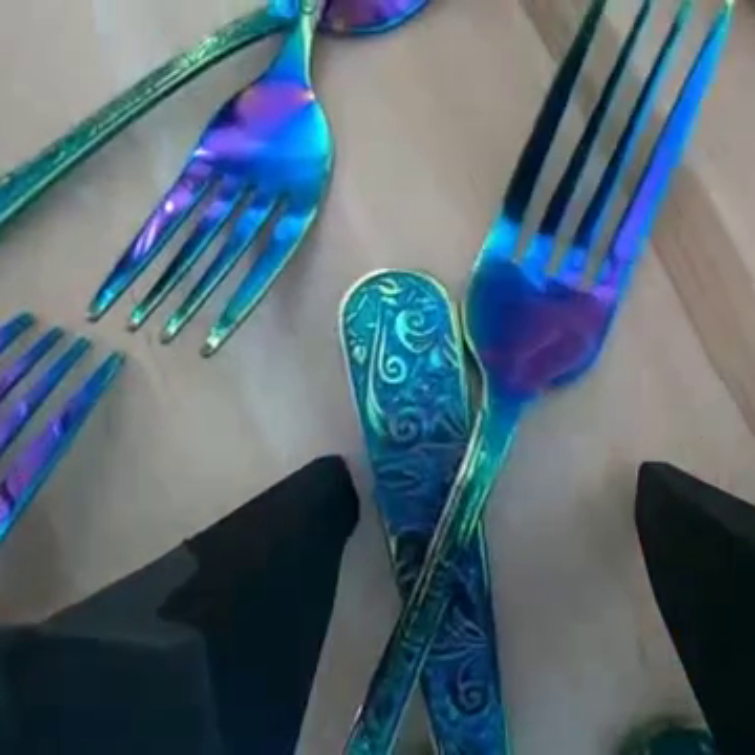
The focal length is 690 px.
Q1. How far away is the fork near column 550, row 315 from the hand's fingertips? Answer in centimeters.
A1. The fork near column 550, row 315 is 2.9 centimeters away.

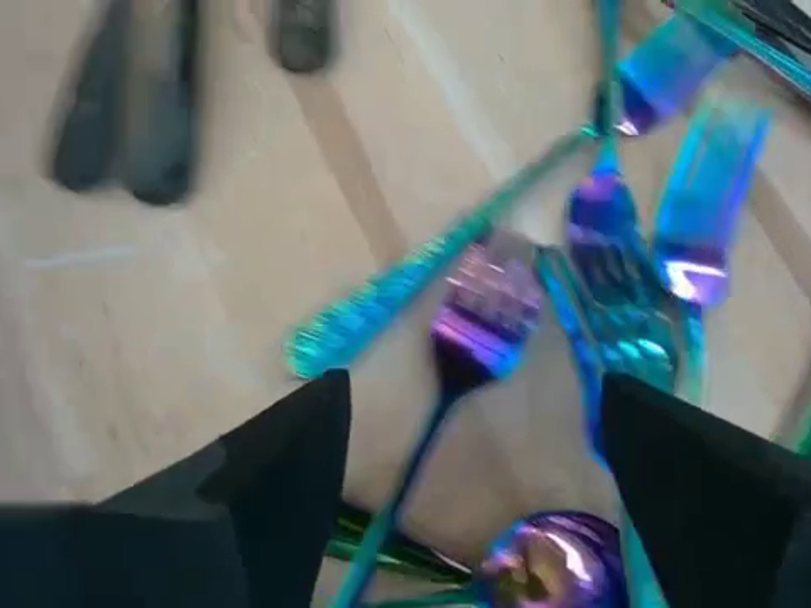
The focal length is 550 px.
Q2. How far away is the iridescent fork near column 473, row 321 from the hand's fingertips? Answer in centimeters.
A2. The iridescent fork near column 473, row 321 is 4.2 centimeters away.

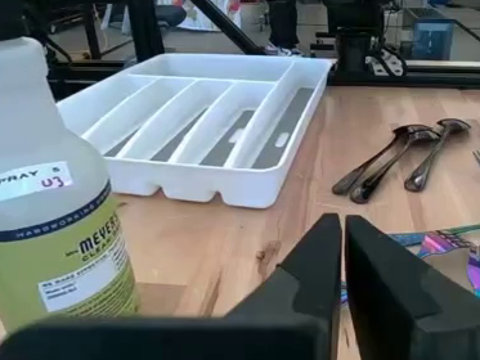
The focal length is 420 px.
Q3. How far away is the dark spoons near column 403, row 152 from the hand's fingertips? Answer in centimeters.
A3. The dark spoons near column 403, row 152 is 38.4 centimeters away.

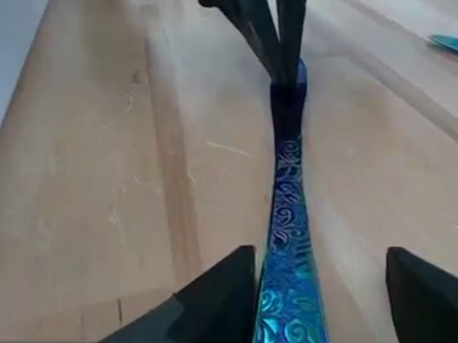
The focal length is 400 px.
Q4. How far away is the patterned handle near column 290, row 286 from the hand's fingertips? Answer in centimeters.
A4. The patterned handle near column 290, row 286 is 1.9 centimeters away.

